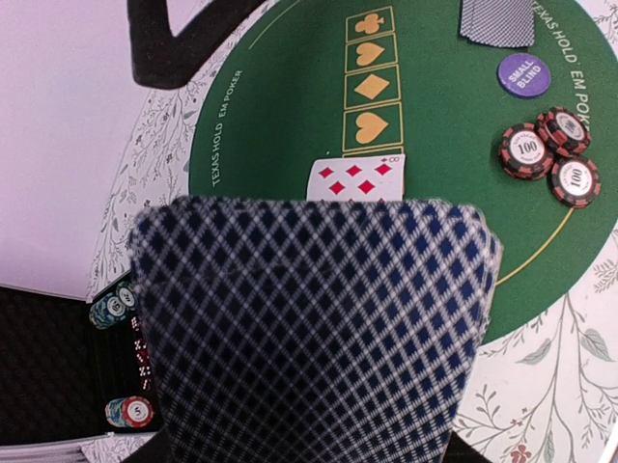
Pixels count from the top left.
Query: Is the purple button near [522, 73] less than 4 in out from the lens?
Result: No.
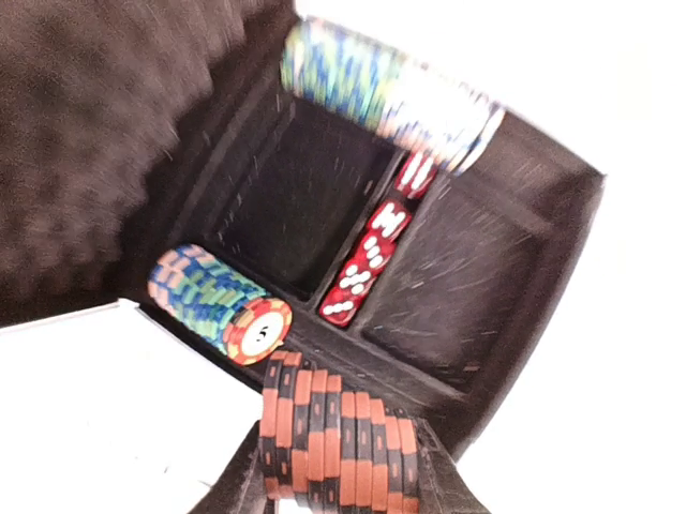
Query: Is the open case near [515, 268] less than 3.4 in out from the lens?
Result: No.
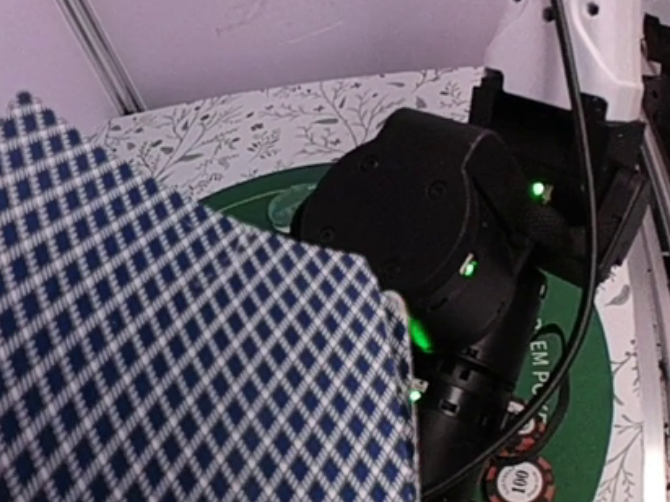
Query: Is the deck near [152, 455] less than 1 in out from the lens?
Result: No.
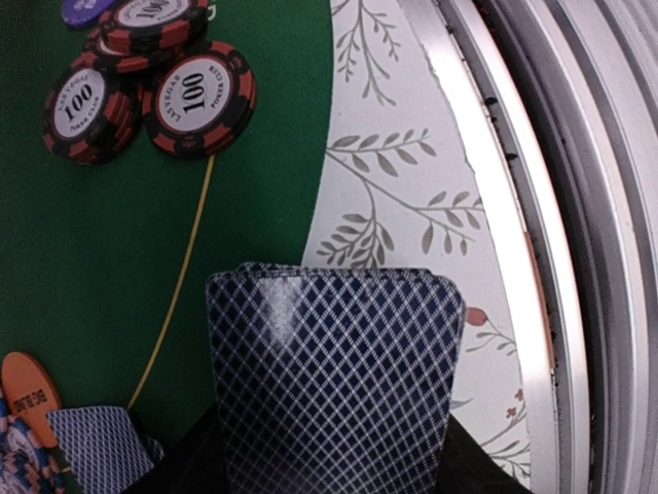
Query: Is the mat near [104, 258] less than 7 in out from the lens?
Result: Yes.
